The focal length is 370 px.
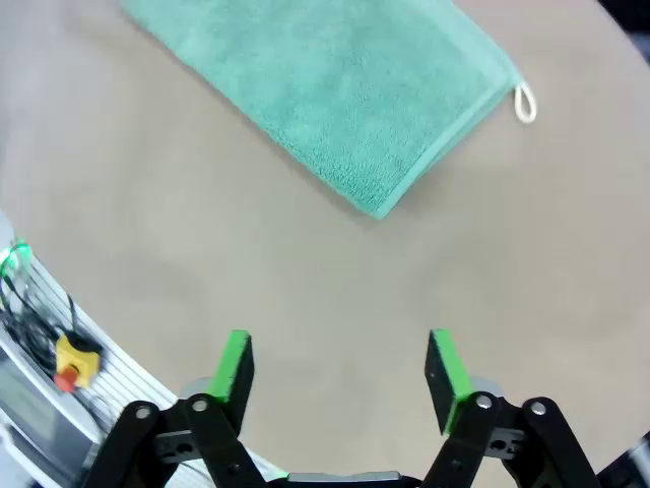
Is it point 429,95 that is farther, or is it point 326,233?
point 326,233

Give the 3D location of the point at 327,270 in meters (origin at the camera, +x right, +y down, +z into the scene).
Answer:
(0.001, 0.016, 0.308)

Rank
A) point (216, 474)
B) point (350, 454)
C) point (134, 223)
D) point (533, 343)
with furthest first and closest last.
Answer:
point (350, 454)
point (134, 223)
point (533, 343)
point (216, 474)

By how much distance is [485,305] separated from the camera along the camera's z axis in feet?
0.970

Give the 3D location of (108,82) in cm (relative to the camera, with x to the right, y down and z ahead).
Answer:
(-21.1, -16.3, 28.6)

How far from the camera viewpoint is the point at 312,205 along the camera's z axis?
0.964 feet

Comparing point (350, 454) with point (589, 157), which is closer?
point (589, 157)

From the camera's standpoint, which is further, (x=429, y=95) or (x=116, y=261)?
(x=116, y=261)

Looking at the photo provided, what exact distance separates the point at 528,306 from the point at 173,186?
0.334m

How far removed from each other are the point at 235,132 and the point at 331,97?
84mm

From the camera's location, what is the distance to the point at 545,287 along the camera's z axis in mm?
282

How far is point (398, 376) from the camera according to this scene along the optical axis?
329mm

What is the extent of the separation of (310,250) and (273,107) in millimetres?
121

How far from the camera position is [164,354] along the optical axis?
0.367 metres

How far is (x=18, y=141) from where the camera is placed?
32.0cm

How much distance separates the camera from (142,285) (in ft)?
1.129

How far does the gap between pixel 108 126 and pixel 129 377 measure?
1.573 ft

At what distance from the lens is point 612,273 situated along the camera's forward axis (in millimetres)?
268

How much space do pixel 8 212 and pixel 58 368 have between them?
317mm

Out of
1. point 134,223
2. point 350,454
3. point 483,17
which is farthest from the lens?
point 350,454

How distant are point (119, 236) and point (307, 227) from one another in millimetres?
196

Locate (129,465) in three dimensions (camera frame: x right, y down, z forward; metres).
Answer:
(-0.050, 0.054, 0.073)

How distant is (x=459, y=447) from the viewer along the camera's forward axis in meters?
0.081
